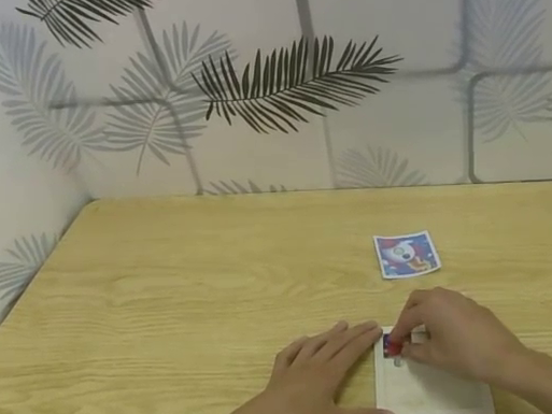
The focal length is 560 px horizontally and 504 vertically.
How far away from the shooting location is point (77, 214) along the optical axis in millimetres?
875

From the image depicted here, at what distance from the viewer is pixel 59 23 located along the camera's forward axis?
694 mm

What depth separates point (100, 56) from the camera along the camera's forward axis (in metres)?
0.722

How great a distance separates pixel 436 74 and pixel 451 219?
0.714 ft

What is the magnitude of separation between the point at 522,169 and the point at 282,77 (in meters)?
0.362

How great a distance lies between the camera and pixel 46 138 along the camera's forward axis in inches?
31.69

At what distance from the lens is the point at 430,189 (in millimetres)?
776

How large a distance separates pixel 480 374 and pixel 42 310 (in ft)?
1.715

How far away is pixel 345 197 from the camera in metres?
0.803

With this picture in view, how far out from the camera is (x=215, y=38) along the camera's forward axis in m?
0.677

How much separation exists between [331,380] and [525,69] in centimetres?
45.6

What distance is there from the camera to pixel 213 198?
85.8cm

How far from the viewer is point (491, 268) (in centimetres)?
64.8

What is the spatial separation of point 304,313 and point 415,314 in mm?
147

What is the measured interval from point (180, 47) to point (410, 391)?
0.507m

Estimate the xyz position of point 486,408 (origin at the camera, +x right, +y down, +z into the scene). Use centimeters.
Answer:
(19.6, 20.7, 52.3)

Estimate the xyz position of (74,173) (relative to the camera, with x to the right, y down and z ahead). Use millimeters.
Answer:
(-295, -59, 876)

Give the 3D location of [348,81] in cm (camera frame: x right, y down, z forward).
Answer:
(9.3, -17.9, 69.9)
